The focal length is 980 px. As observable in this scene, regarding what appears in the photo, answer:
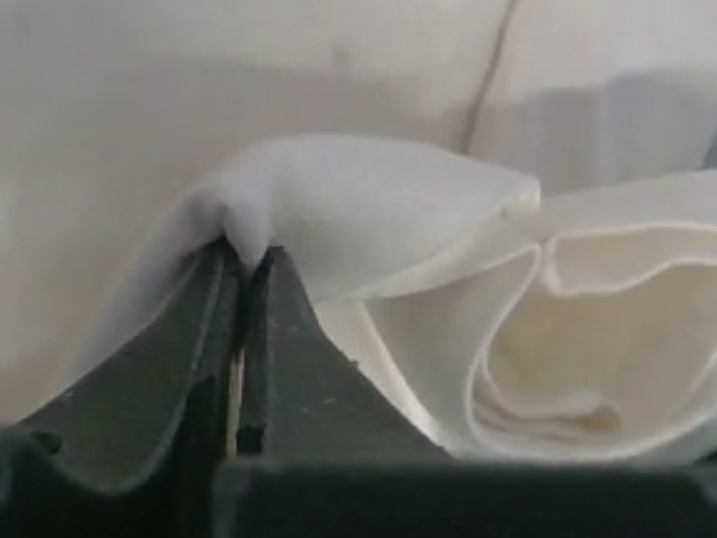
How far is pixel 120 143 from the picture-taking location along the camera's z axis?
194 mm

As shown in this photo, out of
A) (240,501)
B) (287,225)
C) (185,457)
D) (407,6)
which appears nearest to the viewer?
(240,501)

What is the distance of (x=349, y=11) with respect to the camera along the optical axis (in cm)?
21.0

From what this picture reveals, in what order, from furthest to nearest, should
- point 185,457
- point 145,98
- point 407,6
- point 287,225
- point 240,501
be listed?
point 407,6, point 145,98, point 287,225, point 185,457, point 240,501

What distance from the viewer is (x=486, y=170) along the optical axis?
7.12 inches

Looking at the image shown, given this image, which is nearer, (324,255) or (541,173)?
(324,255)

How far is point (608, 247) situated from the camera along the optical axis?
208 mm

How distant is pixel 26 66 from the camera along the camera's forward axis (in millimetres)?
174

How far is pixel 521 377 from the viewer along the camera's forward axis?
218 mm

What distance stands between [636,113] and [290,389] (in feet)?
0.72

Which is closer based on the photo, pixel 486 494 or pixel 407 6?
pixel 486 494

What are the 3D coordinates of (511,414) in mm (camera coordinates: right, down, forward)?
(32, 30, 215)

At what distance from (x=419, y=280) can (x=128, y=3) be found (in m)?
0.07

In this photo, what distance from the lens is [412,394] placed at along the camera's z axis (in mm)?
219

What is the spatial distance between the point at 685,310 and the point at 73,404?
0.16 meters

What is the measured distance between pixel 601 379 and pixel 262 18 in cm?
10.5

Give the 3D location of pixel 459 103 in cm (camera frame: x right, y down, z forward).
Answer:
(2.5, -4.2, 24.4)

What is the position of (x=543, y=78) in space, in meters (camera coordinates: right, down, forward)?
(0.048, -0.050, 0.253)

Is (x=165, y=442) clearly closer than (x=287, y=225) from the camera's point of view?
Yes

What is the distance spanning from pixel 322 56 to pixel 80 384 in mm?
135

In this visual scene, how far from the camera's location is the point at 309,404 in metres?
0.09

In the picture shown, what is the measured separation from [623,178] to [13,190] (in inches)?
7.11

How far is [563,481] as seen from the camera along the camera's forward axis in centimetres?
3.5
